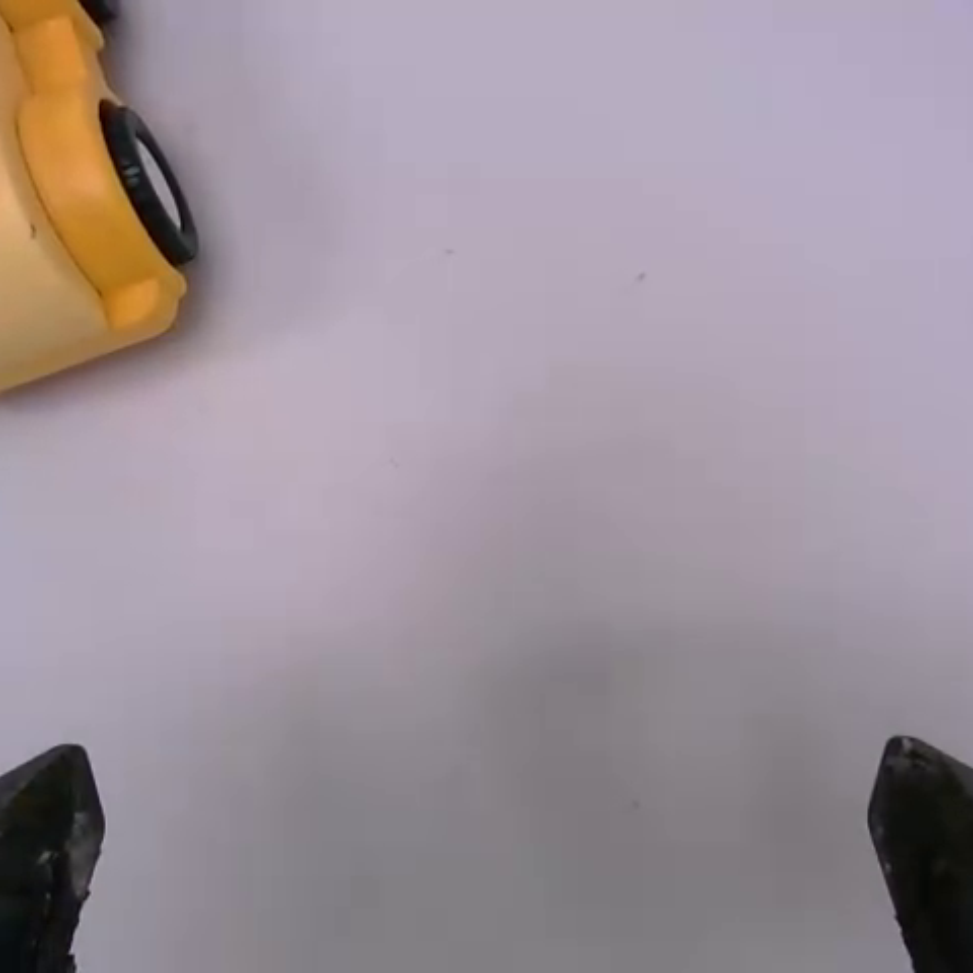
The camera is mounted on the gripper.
How far forward is the small yellow studded plastic block at pixel x=1, y=262, measured from the fingertips along where the gripper points?
(1) 104 mm
(2) 225 mm
(3) 487 mm
(4) 48 mm

4

Say the move that gets the fingers lined up with the small yellow studded plastic block at pixel x=1, y=262.
(1) right: 71 mm; down: 53 mm
(2) right: 71 mm; up: 53 mm
(3) left: 71 mm; up: 53 mm
(4) left: 71 mm; down: 53 mm

3

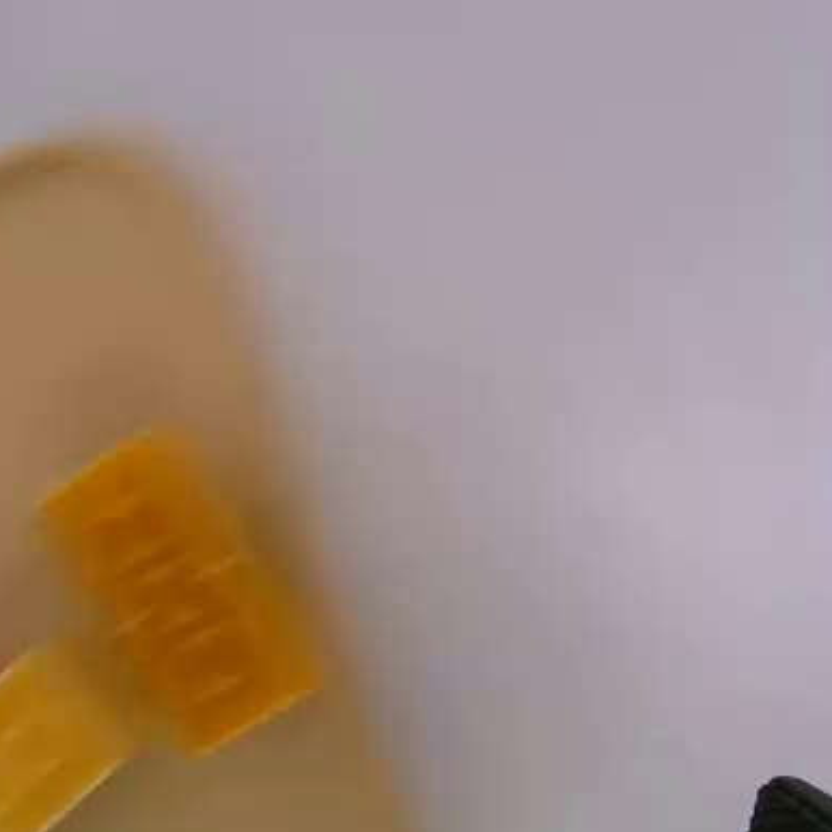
How far forward is the yellow block at pixel x=143, y=537, measured from the fingertips along where the gripper points?
(1) 138 mm
(2) 225 mm
(3) 85 mm
(4) 364 mm

3

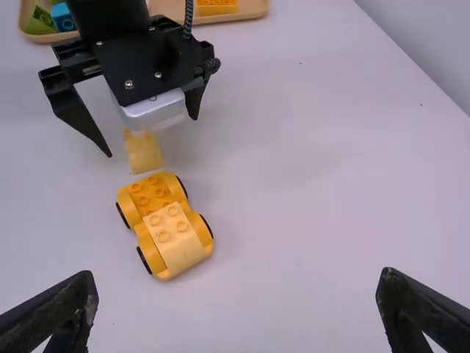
How far forward is the small yellow studded plastic block at pixel x=142, y=148, measured from the fingertips along where the gripper points?
(1) 529 mm
(2) 329 mm
(3) 205 mm

3

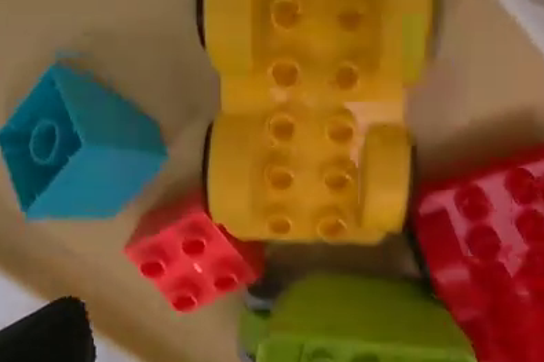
How far forward is the red block at pixel x=190, y=258, measured from the fingertips along where the gripper points?
(1) 64 mm
(2) 40 mm

1

